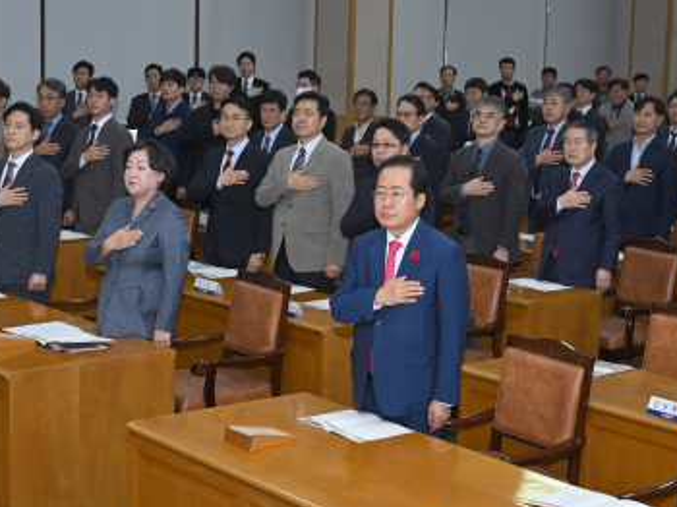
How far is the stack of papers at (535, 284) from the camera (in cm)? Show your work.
Endpoints: (510, 279), (564, 289)
True size: about 28.8 cm
Size in the image = sqrt((564 - 510)^2 + (289 - 279)^2) = 55 px
Focal length: about 1130 px
Depth = focal length * true size / size in the image = 1130 * 28.8 / 55 = 591.7 cm
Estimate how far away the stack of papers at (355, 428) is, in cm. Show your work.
Endpoints: (308, 416), (404, 434)
True size: about 29.4 cm
Size in the image = sqrt((404 - 308)^2 + (434 - 416)^2) = 98 px
Depth = focal length * true size / size in the image = 1130 * 29.4 / 98 = 339.0 cm
